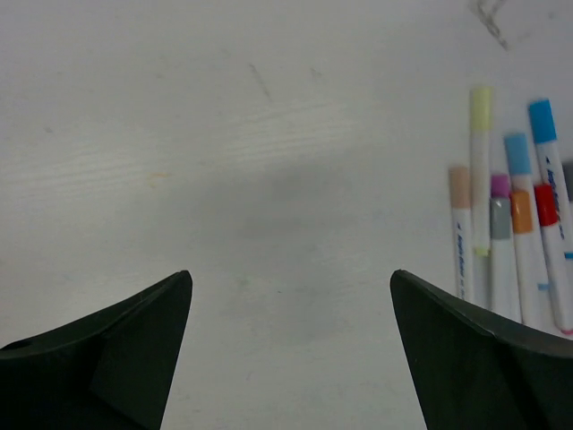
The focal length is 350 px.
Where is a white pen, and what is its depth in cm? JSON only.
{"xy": [480, 107], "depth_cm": 25.4}
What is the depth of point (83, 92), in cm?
24.6
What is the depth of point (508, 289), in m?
0.270
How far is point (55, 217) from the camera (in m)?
0.260
